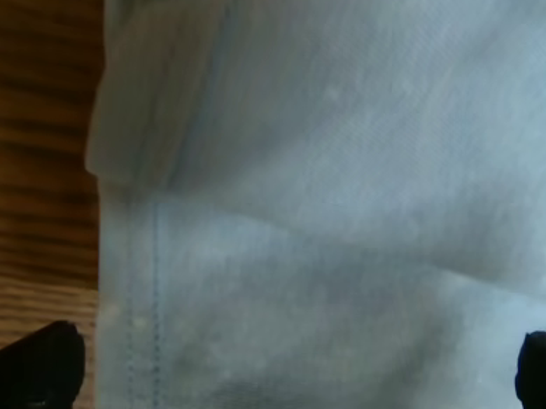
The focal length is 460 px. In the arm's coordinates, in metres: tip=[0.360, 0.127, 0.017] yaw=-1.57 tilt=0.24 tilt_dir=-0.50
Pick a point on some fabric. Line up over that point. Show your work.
Fabric: at (419, 164)
Where the gripper would land: (290, 296)
Offset right in the picture ≈ 0.032 m
Offset up in the picture ≈ 0.034 m
Picture right, in the arm's axes = (cos(yaw), sin(yaw)) = (cos(-1.57), sin(-1.57)) = (0.001, -1.000)
Picture up, in the arm's axes = (-sin(yaw), cos(yaw)) = (1.000, 0.001)
Move = offset right × picture right + offset up × picture up = 0.032 × (0.001, -1.000) + 0.034 × (1.000, 0.001) = (0.034, -0.032) m
Target = tip + move = (0.360, 0.127) + (0.034, -0.032) = (0.394, 0.095) m
Distance to move = √(0.034² + (-0.032)²) = 0.047 m
Lined up before the move (within 0.02 m)? 0.047 ≥ 0.02, so no
